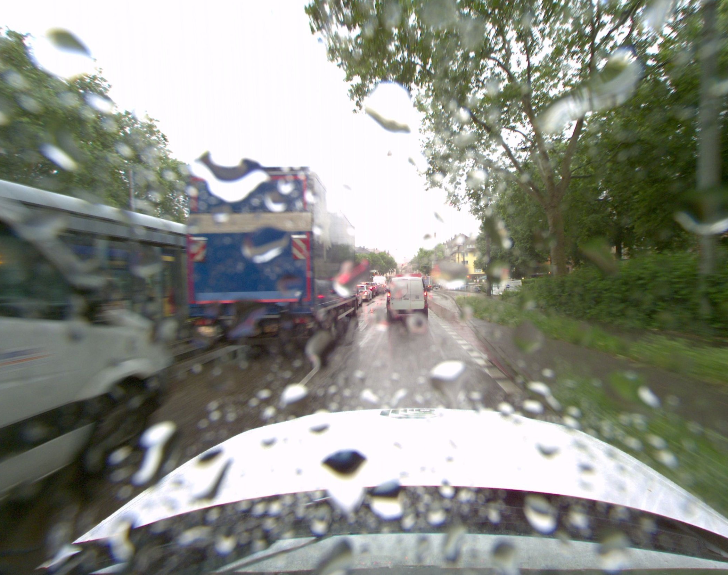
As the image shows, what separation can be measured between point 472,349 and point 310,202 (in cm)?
460

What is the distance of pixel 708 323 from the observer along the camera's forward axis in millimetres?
6688

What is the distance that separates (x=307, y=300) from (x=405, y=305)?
7.10 m

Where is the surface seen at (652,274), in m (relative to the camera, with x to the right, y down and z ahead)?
(7.80, -0.33, 8.27)

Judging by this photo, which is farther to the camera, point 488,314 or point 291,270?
point 488,314

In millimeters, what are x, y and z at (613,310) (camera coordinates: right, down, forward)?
(7820, 721, 9742)

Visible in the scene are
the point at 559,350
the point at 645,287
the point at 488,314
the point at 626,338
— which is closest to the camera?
the point at 559,350

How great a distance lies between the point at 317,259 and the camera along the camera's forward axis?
6.99 meters

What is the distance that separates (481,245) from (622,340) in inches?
1740

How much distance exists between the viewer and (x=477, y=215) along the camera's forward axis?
22.7m

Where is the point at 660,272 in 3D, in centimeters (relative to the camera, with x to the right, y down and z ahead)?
(767, -37, 789)

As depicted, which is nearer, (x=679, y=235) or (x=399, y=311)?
(x=399, y=311)

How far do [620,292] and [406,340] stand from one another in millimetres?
7498

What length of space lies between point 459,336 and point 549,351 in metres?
2.90

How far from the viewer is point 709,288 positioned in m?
6.45

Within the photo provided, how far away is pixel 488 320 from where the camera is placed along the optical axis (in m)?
12.2

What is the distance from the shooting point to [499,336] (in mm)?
8845

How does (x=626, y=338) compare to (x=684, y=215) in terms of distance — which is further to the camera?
(x=684, y=215)

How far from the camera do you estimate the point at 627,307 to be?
9.28m

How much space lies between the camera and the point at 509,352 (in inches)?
269

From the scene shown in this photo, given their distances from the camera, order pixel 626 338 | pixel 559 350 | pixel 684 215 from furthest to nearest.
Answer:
pixel 684 215 → pixel 626 338 → pixel 559 350

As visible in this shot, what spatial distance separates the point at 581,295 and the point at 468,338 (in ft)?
21.7

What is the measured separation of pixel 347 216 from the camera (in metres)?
7.01
